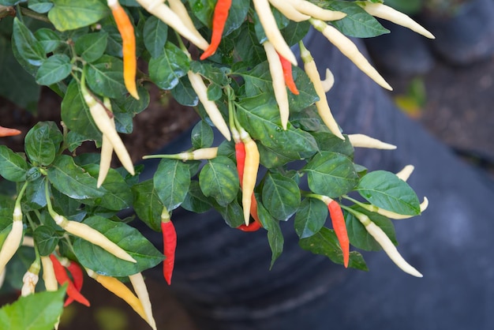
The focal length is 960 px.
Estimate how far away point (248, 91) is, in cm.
67.7
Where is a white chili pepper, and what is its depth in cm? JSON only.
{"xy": [106, 127], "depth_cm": 62.1}
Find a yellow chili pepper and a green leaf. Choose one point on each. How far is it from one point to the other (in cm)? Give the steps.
Yellow chili pepper: at (319, 91), depth ≈ 68.1 cm
Green leaf: at (121, 241), depth ≈ 68.9 cm
Difference in the image plane ≈ 17.6 cm
Depth difference = 68.9 - 68.1 = 0.8 cm
Straight-line distance = √(difference in the image plane² + depth difference²) = √(17.6² + 0.8²) = 17.6 cm
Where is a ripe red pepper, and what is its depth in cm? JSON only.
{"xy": [169, 248], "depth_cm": 71.5}
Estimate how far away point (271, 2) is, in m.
0.624
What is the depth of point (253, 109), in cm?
66.6
